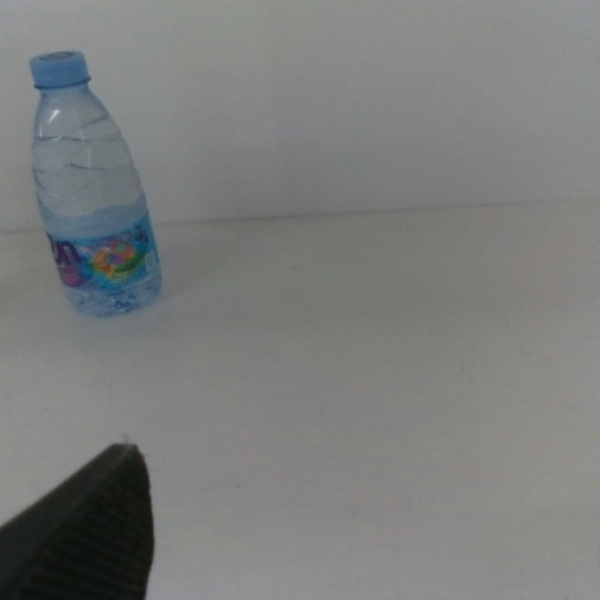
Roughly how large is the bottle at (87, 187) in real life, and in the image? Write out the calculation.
Physical span ≈ 17.0 cm
Edge pixels: (48, 53), (124, 312)
Span in pixels = √((124 − 48)² + (312 − 53)²) = 270 px
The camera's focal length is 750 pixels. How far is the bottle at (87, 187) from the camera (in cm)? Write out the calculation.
Depth = focal length × physical span / span in pixels = 750 × 17.0 / 270 = 47.2 cm
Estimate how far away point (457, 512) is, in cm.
34.1
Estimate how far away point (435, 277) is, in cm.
53.8
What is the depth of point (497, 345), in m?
0.458
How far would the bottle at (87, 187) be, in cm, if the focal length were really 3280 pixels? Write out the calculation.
Depth = focal length × physical span / span in pixels = 3280 × 17.0 / 270 = 206.5 cm
